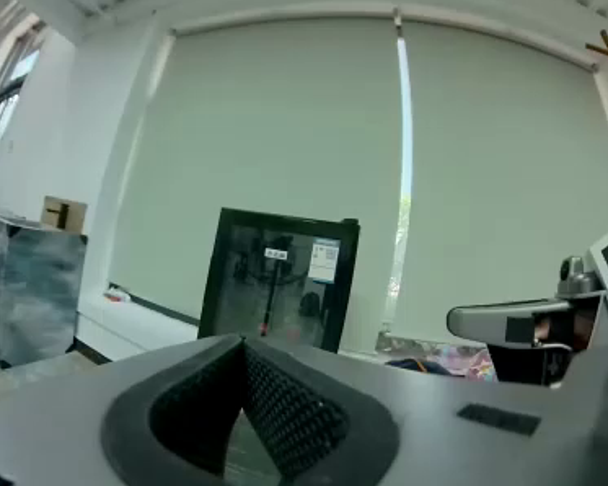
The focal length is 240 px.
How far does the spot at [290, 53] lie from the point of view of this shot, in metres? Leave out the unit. 1.34
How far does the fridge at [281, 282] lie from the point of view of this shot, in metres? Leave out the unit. 0.65
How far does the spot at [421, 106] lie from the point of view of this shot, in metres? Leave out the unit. 1.27
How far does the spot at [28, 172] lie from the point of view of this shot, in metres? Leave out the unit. 1.27
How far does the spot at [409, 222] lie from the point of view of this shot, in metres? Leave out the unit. 1.25
